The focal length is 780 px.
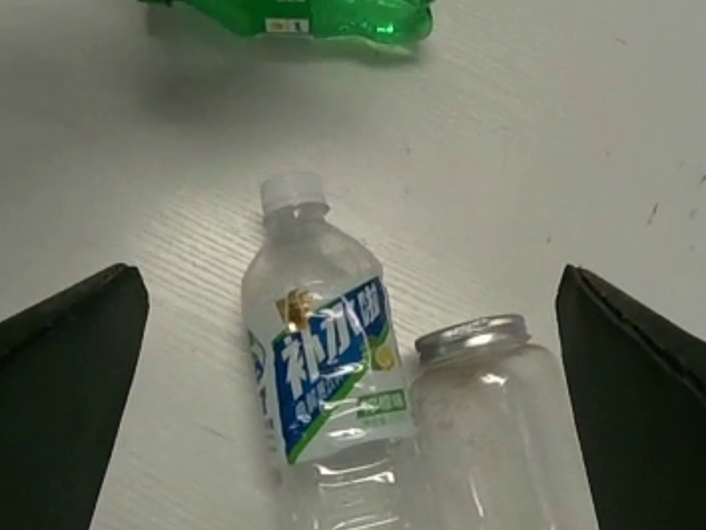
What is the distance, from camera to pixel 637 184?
0.439m

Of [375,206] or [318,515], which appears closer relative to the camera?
[318,515]

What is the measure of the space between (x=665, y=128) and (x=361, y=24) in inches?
7.49

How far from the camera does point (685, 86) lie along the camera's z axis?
0.458 m

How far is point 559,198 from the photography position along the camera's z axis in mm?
432

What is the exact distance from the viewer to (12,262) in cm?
39.2

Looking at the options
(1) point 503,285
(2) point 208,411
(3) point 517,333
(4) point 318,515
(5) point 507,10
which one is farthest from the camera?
(5) point 507,10

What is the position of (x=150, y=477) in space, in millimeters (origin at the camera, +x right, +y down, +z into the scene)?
(-94, 98, 376)

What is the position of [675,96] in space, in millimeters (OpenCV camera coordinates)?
(194, -101, 455)

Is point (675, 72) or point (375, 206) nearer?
point (375, 206)

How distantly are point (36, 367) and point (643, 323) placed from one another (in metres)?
0.085

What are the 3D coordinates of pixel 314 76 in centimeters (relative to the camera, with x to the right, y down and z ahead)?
(-2.2, -10.6, 43.3)

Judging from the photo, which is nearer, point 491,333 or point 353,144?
point 491,333

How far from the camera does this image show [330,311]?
335 mm

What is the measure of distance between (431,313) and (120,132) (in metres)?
0.190

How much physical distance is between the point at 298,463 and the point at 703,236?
0.868 feet

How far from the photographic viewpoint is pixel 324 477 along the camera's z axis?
0.326m

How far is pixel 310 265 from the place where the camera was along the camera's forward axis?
34.5 cm

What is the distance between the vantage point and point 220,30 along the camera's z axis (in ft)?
1.422

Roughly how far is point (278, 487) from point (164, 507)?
53 mm

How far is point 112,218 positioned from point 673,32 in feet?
1.143

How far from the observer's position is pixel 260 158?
41.8cm

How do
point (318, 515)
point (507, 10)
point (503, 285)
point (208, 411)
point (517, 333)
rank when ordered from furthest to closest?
point (507, 10)
point (503, 285)
point (208, 411)
point (517, 333)
point (318, 515)
